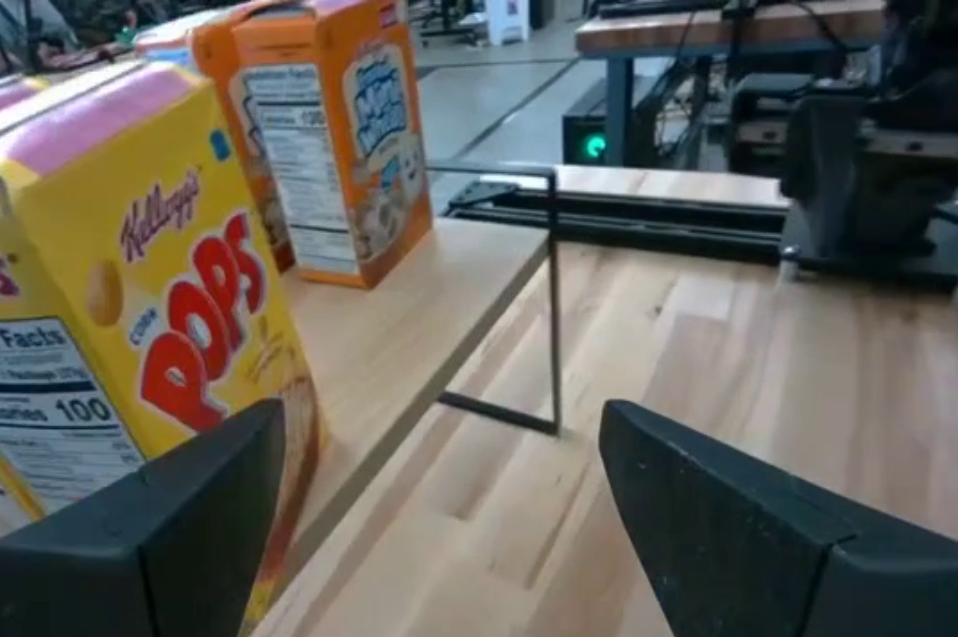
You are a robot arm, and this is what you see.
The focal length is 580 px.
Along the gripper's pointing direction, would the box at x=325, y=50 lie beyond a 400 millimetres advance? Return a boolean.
False
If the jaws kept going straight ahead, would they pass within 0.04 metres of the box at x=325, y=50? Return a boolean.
False
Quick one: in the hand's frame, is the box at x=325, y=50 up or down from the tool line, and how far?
79 millimetres up
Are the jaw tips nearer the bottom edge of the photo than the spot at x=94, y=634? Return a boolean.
False
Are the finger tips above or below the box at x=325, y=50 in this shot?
Below
